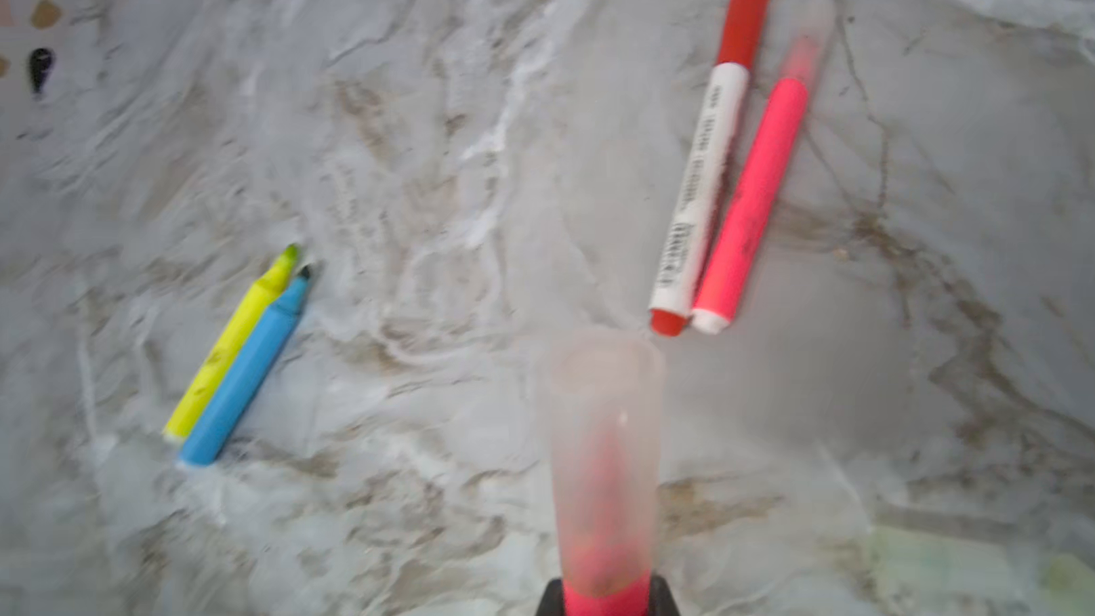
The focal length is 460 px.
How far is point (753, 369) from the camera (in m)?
0.18
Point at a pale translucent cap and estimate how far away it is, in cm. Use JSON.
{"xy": [817, 25], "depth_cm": 19.2}
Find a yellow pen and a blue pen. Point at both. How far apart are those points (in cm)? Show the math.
Yellow pen: at (261, 293), depth ≈ 25.1 cm
Blue pen: at (266, 341), depth ≈ 24.8 cm
Gap across the image ≈ 2.5 cm
Depth gap = 25.1 - 24.8 = 0.3 cm
Straight-line distance = √(gap across the image² + depth gap²) = √(2.5² + 0.3²) = 2.5 cm
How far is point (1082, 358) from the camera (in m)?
0.15
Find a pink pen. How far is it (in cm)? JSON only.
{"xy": [781, 120], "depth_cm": 17.8}
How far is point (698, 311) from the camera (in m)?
0.18
